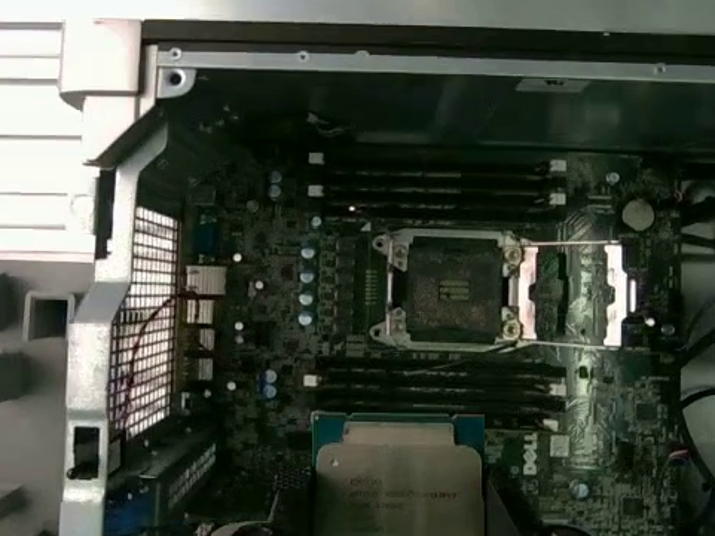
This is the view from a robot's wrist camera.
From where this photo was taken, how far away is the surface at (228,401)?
I'd estimate 370 mm.
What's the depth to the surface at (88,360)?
224 mm, roughly.
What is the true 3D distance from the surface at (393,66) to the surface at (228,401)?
My estimate is 236 mm.
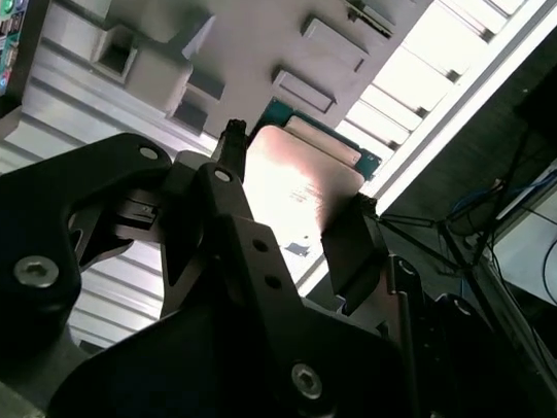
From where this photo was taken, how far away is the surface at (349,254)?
I'd estimate 139 mm.
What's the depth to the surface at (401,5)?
324 mm, roughly.
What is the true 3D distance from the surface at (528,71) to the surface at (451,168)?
My estimate is 354 mm.
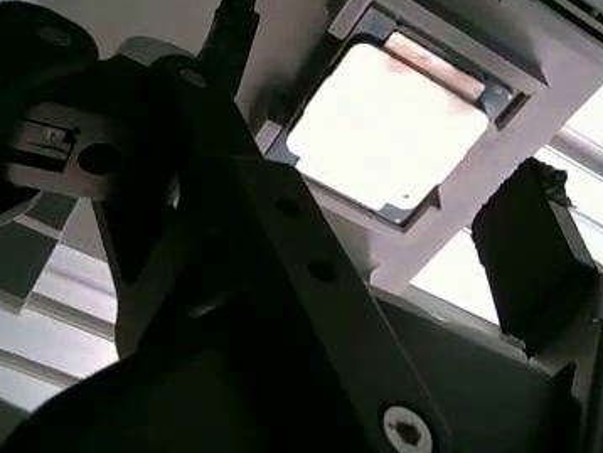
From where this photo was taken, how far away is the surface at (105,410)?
I'd estimate 63 mm.
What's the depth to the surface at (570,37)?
145 mm, roughly.
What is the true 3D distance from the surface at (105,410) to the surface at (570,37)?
My estimate is 128 mm.
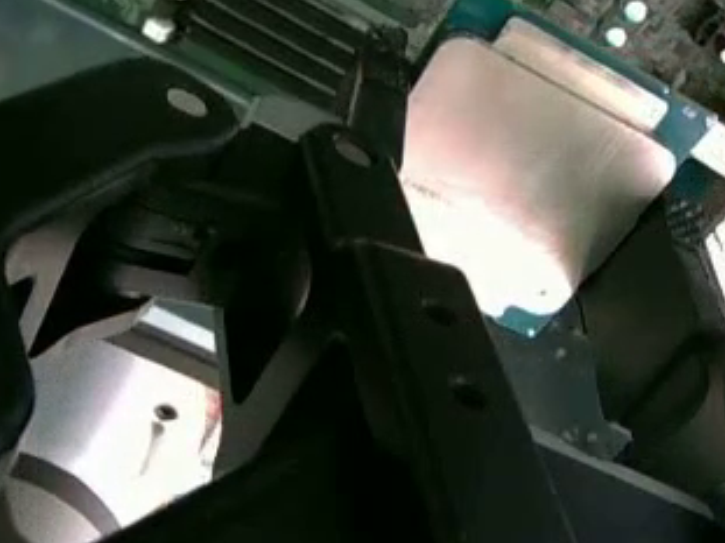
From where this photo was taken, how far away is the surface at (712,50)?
I'd estimate 349 mm.
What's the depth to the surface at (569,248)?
149 mm, roughly.
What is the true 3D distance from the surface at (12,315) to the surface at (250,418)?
My estimate is 32 mm.
